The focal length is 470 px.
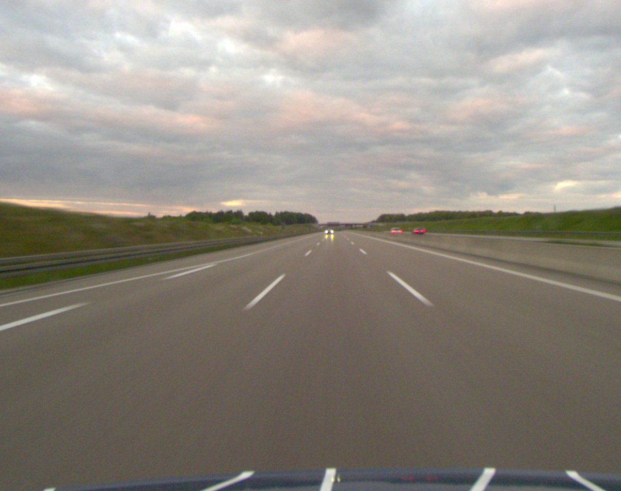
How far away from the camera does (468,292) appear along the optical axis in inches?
445

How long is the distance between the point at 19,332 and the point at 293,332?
16.0ft

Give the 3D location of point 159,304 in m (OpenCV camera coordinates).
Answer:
(-3.47, 1.35, 11.15)

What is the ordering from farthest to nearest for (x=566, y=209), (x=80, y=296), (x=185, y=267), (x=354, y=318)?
(x=566, y=209) > (x=185, y=267) > (x=80, y=296) > (x=354, y=318)

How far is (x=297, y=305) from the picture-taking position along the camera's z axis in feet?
33.5

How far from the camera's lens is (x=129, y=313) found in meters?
10.1

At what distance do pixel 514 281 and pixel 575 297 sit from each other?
306 centimetres

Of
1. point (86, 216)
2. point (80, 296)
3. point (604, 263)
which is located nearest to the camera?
point (604, 263)

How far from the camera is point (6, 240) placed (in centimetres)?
2050

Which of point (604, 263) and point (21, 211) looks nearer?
point (604, 263)

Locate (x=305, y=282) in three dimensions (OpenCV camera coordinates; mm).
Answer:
(-91, 1107, 14389)

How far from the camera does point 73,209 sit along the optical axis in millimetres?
31352

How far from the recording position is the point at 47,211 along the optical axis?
91.2 ft

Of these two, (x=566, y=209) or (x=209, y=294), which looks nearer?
(x=209, y=294)

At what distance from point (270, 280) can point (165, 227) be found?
1129 inches

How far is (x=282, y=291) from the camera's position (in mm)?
12526

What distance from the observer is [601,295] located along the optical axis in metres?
10.2

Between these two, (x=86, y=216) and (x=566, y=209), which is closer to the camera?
(x=86, y=216)

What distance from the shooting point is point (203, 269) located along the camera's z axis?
20.4 metres

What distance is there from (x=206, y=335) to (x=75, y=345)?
193 cm

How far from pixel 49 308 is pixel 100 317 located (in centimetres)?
220

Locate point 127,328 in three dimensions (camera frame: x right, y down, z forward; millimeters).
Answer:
(-3211, 1458, 8523)

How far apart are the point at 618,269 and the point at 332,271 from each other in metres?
9.29
